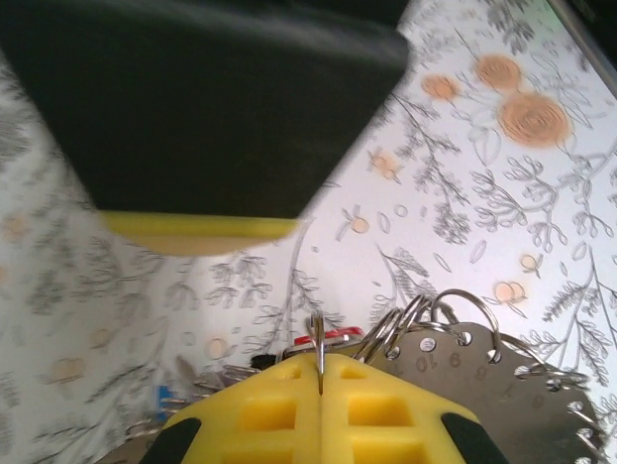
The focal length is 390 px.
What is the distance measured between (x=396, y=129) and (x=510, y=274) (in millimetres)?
99

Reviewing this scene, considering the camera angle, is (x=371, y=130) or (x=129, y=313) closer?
(x=129, y=313)

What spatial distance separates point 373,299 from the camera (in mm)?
178

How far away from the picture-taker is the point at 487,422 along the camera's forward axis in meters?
0.134

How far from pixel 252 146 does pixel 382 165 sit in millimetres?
159

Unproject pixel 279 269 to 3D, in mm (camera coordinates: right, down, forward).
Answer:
(-14, 18, 187)

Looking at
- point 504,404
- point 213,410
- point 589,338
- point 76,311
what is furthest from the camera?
point 76,311

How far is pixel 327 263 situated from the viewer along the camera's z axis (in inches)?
7.37

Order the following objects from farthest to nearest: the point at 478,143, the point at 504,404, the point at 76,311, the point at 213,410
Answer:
the point at 478,143, the point at 76,311, the point at 504,404, the point at 213,410

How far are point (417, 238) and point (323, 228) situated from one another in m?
0.047

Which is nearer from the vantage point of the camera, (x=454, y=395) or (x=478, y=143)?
(x=454, y=395)

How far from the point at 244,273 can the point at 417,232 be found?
88mm

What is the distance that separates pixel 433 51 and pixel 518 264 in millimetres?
149

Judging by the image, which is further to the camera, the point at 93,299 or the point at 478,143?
the point at 478,143

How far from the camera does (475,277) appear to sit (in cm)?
17.9

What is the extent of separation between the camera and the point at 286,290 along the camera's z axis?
18.3 centimetres

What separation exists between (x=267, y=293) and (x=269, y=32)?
14.4 centimetres

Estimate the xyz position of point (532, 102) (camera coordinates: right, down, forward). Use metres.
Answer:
(0.131, -0.076, 0.222)

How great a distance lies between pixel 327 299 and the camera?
179 millimetres

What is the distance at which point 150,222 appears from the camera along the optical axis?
65mm

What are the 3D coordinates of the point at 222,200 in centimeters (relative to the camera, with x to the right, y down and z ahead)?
(-1.5, -0.5, 6.6)

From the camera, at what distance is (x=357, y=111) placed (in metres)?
0.061

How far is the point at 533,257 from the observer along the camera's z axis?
0.595 ft
